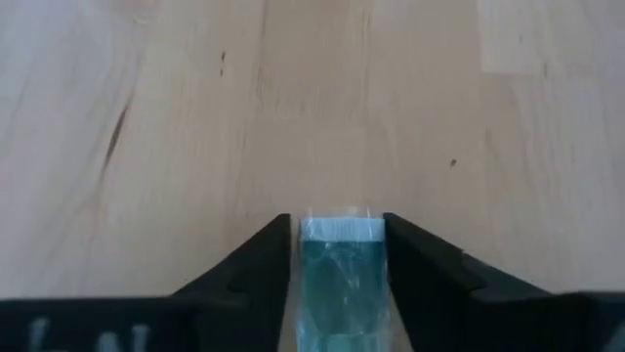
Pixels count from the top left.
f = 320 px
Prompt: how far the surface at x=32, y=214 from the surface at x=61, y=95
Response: Looks like 5.1 cm.

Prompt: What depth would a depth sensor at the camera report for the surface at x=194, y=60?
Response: Somewhere near 13.8 cm.

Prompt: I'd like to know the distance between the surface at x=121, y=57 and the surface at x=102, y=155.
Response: About 4.5 cm apart.

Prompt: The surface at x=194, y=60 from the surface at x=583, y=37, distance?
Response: The distance is about 16.7 cm.

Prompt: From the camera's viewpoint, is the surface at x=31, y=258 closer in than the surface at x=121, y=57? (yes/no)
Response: yes

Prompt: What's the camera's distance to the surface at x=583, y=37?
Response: The camera is 13.6 cm from the surface at x=583, y=37.

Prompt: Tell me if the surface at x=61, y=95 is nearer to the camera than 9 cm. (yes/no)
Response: no

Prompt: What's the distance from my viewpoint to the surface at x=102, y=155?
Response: I'd say 12.7 cm.

